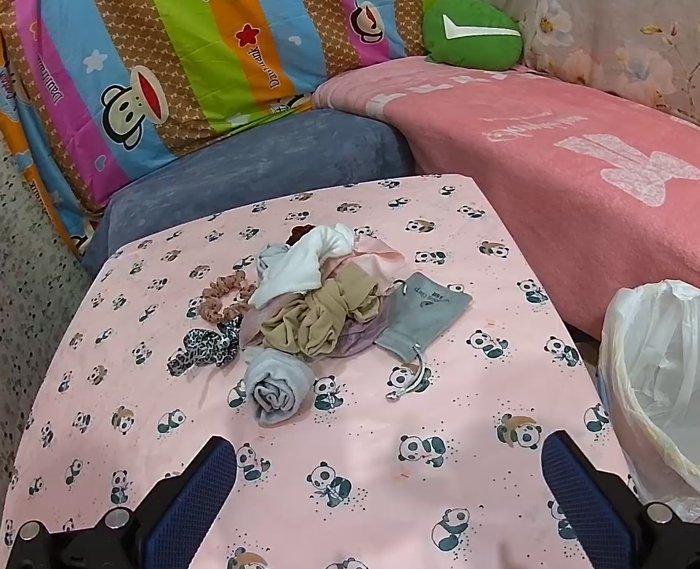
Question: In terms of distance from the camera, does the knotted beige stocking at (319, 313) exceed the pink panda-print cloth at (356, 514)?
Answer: Yes

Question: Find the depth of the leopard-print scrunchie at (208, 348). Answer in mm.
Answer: About 329 mm

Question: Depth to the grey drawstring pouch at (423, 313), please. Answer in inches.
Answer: About 13.4 in

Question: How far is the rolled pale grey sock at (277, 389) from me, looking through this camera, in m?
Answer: About 0.274 m

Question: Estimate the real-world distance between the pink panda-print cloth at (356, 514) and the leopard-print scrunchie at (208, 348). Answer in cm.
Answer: About 20.0 cm

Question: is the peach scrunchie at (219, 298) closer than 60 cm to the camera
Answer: Yes

